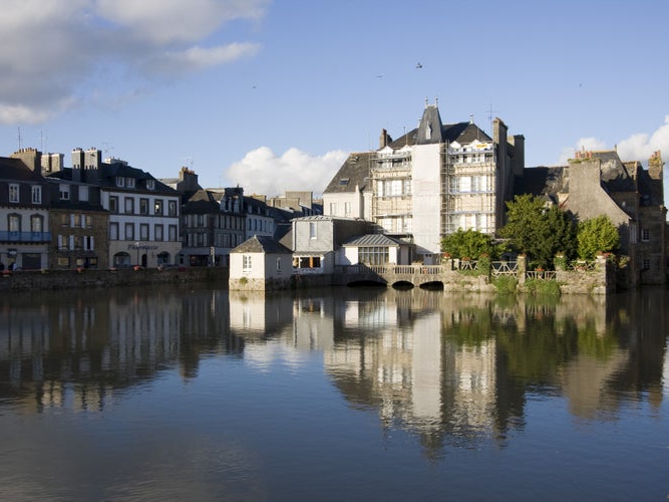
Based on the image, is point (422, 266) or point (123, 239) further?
point (123, 239)

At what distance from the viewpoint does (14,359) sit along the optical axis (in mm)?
18481

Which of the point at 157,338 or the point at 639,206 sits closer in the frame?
the point at 157,338

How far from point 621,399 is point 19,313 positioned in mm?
24467

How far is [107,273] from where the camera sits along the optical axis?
50154 mm

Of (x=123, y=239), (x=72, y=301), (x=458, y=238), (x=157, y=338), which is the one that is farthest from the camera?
(x=123, y=239)

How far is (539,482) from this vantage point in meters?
9.86

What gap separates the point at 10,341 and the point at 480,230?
42143 millimetres

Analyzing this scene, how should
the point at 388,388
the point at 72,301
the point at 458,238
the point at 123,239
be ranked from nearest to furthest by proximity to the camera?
1. the point at 388,388
2. the point at 72,301
3. the point at 458,238
4. the point at 123,239

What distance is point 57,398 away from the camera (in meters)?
14.2

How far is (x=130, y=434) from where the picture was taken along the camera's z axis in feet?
38.8

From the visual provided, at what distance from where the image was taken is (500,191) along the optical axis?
59085 millimetres

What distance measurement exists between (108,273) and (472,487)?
44.3 metres

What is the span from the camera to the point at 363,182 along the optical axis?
214 feet

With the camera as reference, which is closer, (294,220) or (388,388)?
(388,388)

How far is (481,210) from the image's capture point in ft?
190

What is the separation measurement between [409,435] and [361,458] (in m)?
1.41

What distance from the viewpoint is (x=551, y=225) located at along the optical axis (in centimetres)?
4740

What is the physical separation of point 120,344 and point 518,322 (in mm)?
15177

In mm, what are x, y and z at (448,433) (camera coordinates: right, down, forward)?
(1888, 3005, 12012)

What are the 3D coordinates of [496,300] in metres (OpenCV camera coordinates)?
(9.11, 2.78, 40.81)

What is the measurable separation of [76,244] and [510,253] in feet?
110

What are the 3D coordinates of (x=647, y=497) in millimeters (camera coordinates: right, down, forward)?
(4006, 3152, 9330)
